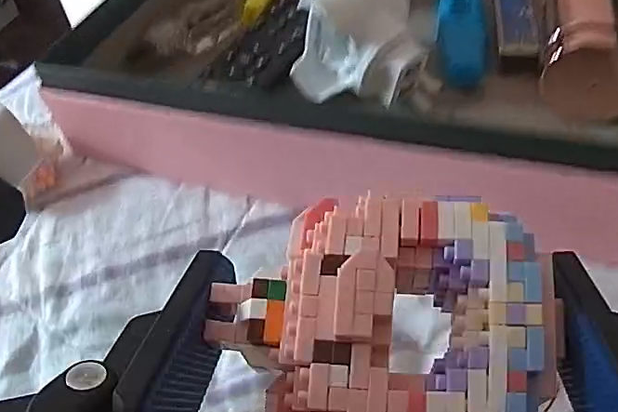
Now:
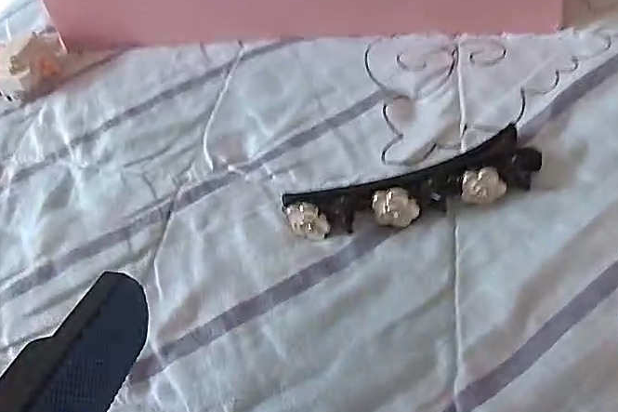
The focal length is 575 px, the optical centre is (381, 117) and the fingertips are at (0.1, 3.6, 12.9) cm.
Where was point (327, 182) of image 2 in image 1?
out of view
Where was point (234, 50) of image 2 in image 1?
[239, 213]
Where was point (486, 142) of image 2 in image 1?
out of view
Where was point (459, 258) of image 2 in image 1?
out of view
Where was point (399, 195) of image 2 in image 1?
out of view
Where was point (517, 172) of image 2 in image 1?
out of view
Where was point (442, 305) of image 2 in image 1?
out of view
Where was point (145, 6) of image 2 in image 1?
[148, 138]
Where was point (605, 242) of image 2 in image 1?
out of view
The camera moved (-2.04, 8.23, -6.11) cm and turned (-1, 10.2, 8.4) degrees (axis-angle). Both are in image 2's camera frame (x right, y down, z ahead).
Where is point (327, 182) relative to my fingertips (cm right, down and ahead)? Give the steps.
In image 1: out of view, so can't triangulate
Depth ≈ 21.4 cm
Right of the camera = (x - centre x) × depth / focal length = (327 - 381) × 21.4 / 575 = -2.0 cm
Down from the camera = (y - centre y) × depth / focal length = (182 - 117) × 21.4 / 575 = 2.4 cm
From the fingertips = (right, down, depth) - fingertips = (-2.0, 2.4, 21.4) - (0.1, 3.6, 12.9) = (-2.1, -1.2, 8.5) cm
Between the fingers? no
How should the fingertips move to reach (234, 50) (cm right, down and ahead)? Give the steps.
In image 1: (239, 213)
Lens distortion: small
With the camera's turn undone = (239, 213) rotated by (1, -10.2, -8.4) degrees = (141, 237)
Parallax in y = 237 - 50 = 187 px
Pixels from centre = 237 - 117 = 120 px
Depth = (focal length × move down - pixels from centre × move ahead) / parallax = (575 × 8.23 - 120 × (-6.11)) / 187 = (4732.25 - (-733.2)) / 187 = 5465.45 / 187 = 29.2 cm
Right of the camera ≈ -7.7 cm
Down from the camera ≈ -3.5 cm
From the fingertips = (right, down, depth) - fingertips = (-7.7, -3.5, 29.2) - (0.1, 3.6, 12.9) = (-7.8, -7.1, 16.3) cm
Between the fingers? no
